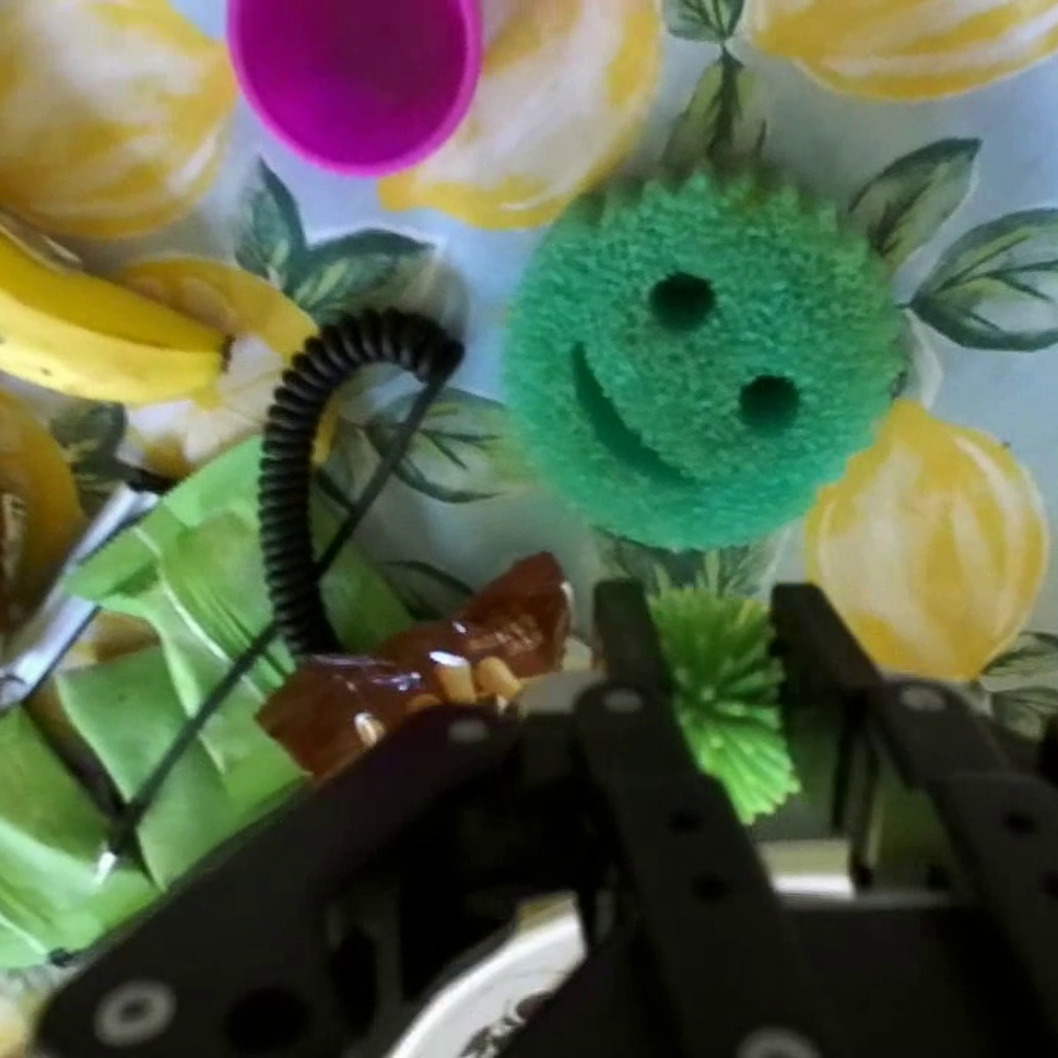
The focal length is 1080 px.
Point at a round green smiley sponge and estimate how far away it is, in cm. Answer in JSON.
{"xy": [701, 369], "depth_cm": 26.6}
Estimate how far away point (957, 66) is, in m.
0.260
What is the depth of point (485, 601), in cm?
32.6
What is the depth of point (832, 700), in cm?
13.8
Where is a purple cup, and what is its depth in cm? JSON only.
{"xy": [356, 74], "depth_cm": 26.9}
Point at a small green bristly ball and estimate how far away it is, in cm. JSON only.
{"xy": [728, 697], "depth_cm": 16.2}
